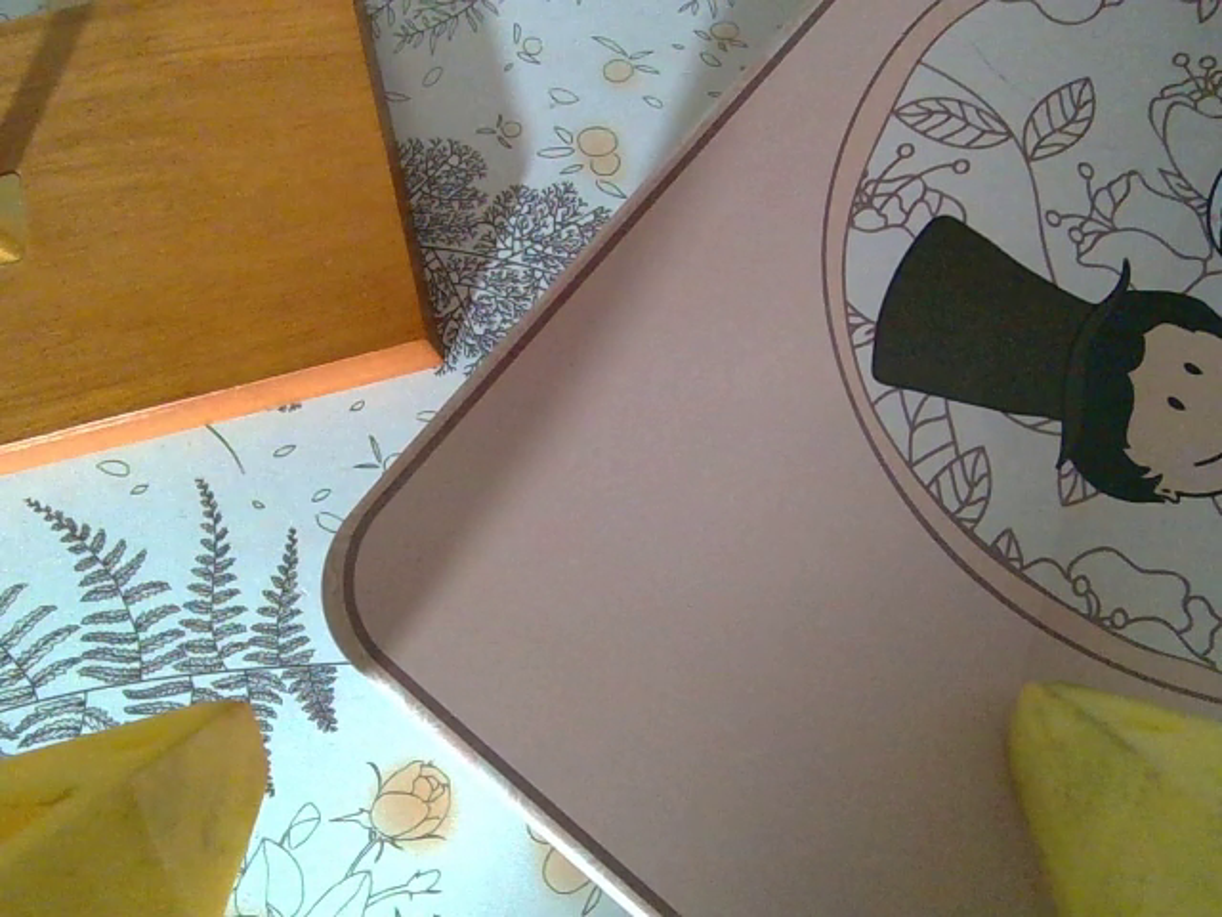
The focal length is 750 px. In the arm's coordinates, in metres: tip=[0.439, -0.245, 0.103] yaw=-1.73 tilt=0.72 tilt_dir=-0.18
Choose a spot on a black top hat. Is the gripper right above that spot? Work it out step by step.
Black top hat: pixel (974, 329)
Going straight down, the gripper lands at: (631, 732)
Gap right in the picture ~ 0.051 m
Gap up in the picture ~ 0.054 m
Picture right, in the arm's axes = (cos(yaw), sin(yaw)) = (cos(-1.73), sin(-1.73)) = (-0.159, -0.987)
Picture up, in the arm's axes = (-sin(yaw), cos(yaw)) = (0.987, -0.159)
Move = gap right * picture right + gap up * picture up = 0.051 * (-0.159, -0.987) + 0.054 * (0.987, -0.159) = (0.045, -0.059) m
Goal = tip + move = (0.439, -0.245) + (0.045, -0.059) = (0.484, -0.304) m
Distance to move = sqrt(0.045**2 + (-0.059)**2) = 0.074 m
Lined up (within 0.02 m)? 0.074 >= 0.02, so no
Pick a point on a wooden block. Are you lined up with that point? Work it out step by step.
Wooden block: pixel (218, 266)
Going straight down, the gripper lands at: (631, 732)
Gap right in the picture ~ -0.099 m
Gap up in the picture ~ 0.104 m
Picture right, in the arm's axes = (cos(yaw), sin(yaw)) = (cos(-1.73), sin(-1.73)) = (-0.159, -0.987)
Picture up, in the arm's axes = (-sin(yaw), cos(yaw)) = (0.987, -0.159)
Move = gap right * picture right + gap up * picture up = -0.099 * (-0.159, -0.987) + 0.104 * (0.987, -0.159) = (0.118, 0.081) m
Goal = tip + move = (0.439, -0.245) + (0.118, 0.081) = (0.557, -0.164) m
Distance to move = sqrt(0.118**2 + 0.081**2) = 0.143 m
Lined up (within 0.02 m)? 0.143 >= 0.02, so no
